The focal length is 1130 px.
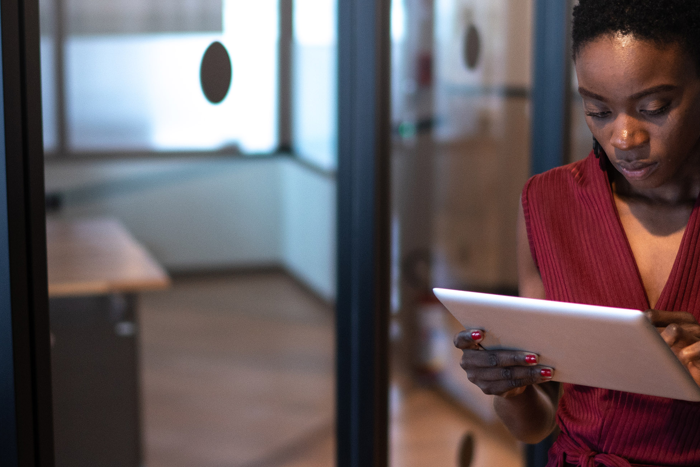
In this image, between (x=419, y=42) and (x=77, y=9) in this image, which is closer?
(x=77, y=9)

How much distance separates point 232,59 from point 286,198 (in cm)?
101

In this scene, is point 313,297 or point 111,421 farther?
point 313,297

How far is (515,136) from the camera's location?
468cm

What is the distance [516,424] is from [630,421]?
177 millimetres

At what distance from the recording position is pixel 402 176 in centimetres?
441

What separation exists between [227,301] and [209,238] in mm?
208

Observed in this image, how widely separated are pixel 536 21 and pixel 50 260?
1.59 meters

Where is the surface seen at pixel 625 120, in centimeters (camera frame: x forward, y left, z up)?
(128, -32, 13)

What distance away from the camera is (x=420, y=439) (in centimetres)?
432

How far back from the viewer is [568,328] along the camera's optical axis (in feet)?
3.89

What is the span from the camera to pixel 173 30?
2.72m

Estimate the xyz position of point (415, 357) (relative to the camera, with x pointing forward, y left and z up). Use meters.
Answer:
(4.59, -0.27, -0.50)

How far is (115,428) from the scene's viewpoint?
9.06ft

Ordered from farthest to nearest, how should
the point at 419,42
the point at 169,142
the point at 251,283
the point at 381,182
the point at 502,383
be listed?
the point at 419,42
the point at 251,283
the point at 169,142
the point at 381,182
the point at 502,383

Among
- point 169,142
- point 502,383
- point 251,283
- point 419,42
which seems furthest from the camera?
point 419,42

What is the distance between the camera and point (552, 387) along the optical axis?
5.09 ft

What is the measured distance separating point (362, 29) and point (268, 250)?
4.24 ft

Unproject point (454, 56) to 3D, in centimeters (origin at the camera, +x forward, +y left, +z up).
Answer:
(448, -42, 71)

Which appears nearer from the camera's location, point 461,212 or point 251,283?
point 251,283

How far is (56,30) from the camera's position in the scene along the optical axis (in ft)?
8.29

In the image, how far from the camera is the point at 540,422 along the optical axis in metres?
1.52

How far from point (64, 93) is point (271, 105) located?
0.55 metres
